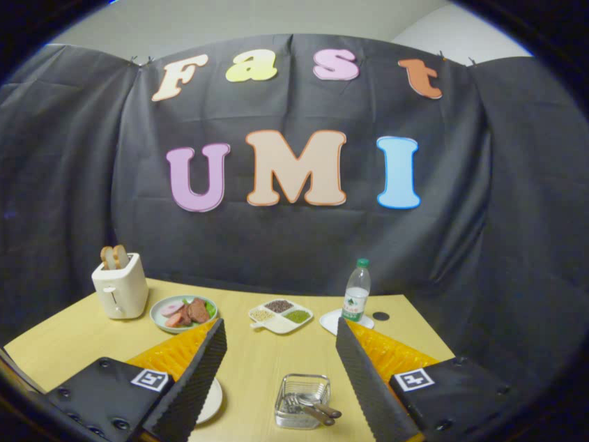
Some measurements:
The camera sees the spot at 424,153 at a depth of 746 millimetres.
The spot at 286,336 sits 524 millimetres from the camera.
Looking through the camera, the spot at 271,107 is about 802 millimetres away.
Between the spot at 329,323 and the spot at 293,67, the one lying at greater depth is the spot at 293,67.
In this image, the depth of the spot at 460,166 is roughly 697 millimetres.
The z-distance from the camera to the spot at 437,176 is 739 millimetres.
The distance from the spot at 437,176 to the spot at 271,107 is 710 millimetres.
